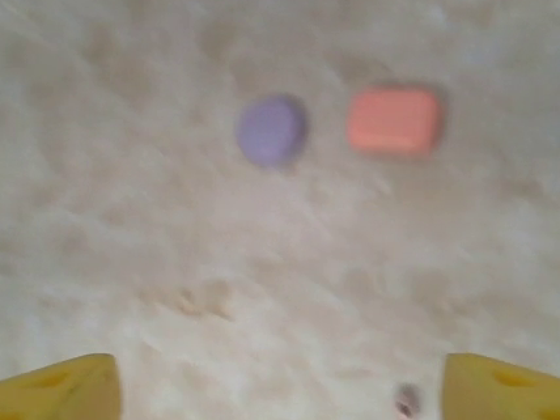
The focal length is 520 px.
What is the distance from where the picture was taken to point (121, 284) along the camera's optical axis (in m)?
0.39

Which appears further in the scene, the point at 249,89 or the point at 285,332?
the point at 249,89

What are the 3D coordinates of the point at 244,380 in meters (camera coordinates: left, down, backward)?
(0.023, 0.109, -0.336)

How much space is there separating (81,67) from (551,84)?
40.3cm

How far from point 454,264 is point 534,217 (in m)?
0.05

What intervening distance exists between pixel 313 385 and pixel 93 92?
0.33 m

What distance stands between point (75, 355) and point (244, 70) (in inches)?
10.06

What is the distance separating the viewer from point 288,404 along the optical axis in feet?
1.05

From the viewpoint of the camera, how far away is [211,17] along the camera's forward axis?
441 mm

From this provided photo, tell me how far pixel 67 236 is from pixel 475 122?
12.93 inches

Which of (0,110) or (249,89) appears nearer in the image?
(249,89)

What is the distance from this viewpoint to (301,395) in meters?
0.32

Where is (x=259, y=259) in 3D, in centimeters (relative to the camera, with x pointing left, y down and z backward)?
(1.4, 3.4, -35.6)

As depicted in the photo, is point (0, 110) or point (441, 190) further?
point (0, 110)

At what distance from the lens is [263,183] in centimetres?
37.2

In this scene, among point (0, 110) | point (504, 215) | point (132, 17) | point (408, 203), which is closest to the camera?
point (504, 215)

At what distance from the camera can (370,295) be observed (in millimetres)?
321

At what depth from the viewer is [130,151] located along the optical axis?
0.43 meters

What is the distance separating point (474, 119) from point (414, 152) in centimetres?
4.6

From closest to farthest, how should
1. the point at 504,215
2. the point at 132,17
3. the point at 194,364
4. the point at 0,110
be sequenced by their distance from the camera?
the point at 504,215 → the point at 194,364 → the point at 132,17 → the point at 0,110

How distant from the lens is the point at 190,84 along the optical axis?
1.400 feet

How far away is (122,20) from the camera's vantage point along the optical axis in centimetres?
48.4

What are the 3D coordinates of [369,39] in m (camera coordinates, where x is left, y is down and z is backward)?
(-0.066, -0.125, -0.374)
